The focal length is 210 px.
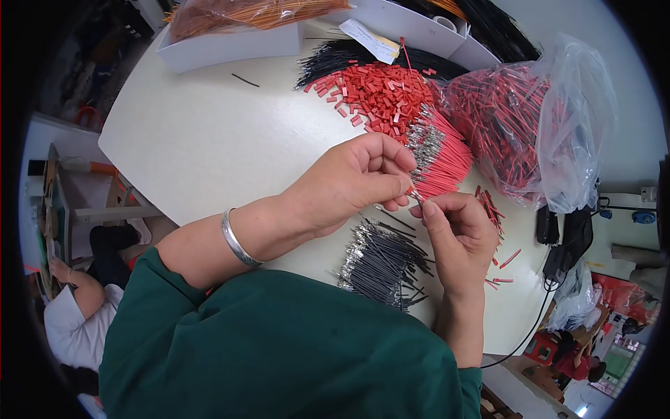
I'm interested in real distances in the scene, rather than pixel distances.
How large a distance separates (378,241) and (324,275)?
82 millimetres

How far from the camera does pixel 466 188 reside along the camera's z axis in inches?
11.21

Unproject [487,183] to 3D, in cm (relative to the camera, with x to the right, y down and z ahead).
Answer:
(22.8, -4.0, 29.4)

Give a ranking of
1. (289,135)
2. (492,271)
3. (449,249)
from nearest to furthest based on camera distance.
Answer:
(449,249) → (289,135) → (492,271)

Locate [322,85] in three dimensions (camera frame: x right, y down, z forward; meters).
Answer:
(-0.033, -0.165, 0.253)

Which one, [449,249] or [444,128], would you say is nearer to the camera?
[449,249]

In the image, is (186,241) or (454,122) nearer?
(186,241)

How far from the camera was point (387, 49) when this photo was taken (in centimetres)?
25.1

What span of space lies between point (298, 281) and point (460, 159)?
25.4 cm

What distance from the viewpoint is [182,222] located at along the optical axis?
23.1 centimetres

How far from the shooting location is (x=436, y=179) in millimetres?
270

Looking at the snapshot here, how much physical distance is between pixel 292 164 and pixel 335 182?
114mm

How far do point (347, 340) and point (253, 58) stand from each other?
14.74 inches

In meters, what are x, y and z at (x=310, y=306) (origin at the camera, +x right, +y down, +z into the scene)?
(-0.034, 0.091, 0.183)

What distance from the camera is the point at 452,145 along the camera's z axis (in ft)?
0.83

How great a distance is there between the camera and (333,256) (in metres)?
0.27

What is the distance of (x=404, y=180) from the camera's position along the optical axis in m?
0.20

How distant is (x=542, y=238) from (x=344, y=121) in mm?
461

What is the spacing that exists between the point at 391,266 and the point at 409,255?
0.03 m

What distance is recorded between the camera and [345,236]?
270mm

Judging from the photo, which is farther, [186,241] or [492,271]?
[492,271]

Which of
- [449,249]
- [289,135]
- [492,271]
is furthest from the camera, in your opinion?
[492,271]

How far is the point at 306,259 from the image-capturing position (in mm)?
264
